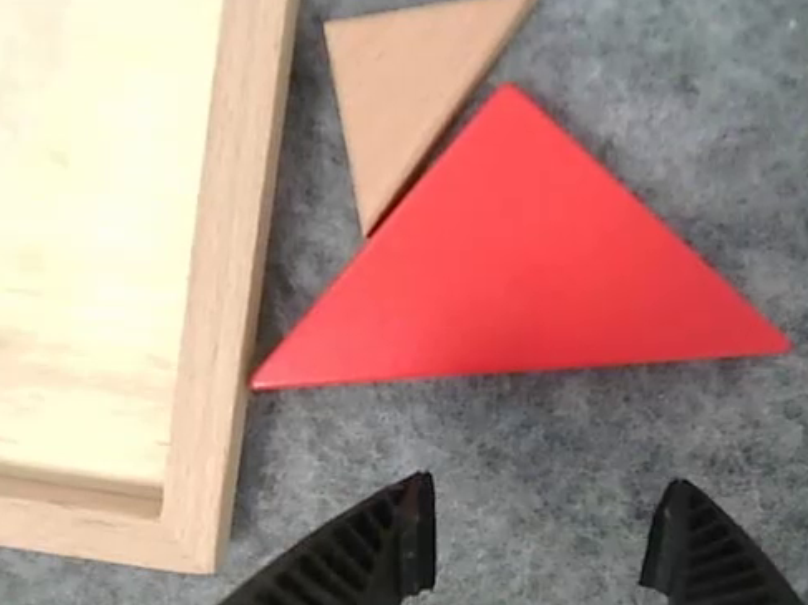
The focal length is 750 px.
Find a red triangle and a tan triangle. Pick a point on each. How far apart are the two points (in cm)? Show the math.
Red triangle: at (520, 262), depth ~ 13.0 cm
Tan triangle: at (408, 65), depth ~ 12.5 cm
Difference across the image ~ 3.7 cm
Depth difference = 13.0 - 12.5 = 0.5 cm
Straight-line distance = sqrt(difference across the image**2 + depth difference**2) = sqrt(3.7**2 + 0.5**2) = 3.7 cm
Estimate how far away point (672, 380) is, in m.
0.144
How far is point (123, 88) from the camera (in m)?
0.127
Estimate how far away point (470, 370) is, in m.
0.132
